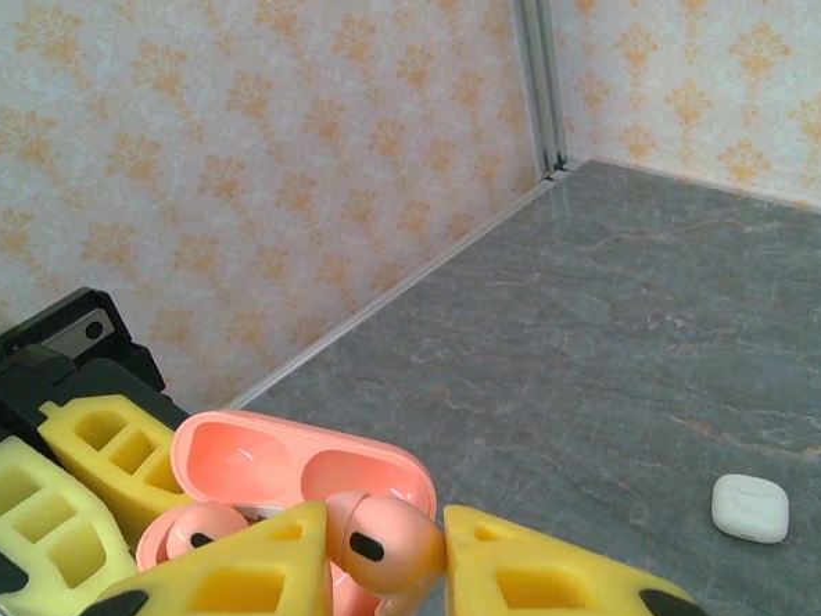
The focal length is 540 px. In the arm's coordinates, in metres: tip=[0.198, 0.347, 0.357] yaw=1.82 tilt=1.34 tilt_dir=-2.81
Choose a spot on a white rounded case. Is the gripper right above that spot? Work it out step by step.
White rounded case: pixel (749, 509)
Where the gripper would land: (393, 532)
Error right in the image ≈ 0.157 m
Error up in the image ≈ 0.157 m
Image right, in the arm's axes = (cos(yaw), sin(yaw)) = (cos(1.82), sin(1.82)) = (-0.247, 0.969)
Image up, in the arm's axes = (-sin(yaw), cos(yaw)) = (-0.969, -0.247)
Move = error right × image right + error up × image up = 0.157 × (-0.247, 0.969) + 0.157 × (-0.969, -0.247) = (-0.191, 0.113) m
Target = tip + move = (0.198, 0.347) + (-0.191, 0.113) = (0.007, 0.460) m
Distance to move = √((-0.191)² + 0.113²) = 0.222 m
Lined up (within 0.02 m)? 0.222 ≥ 0.02, so no
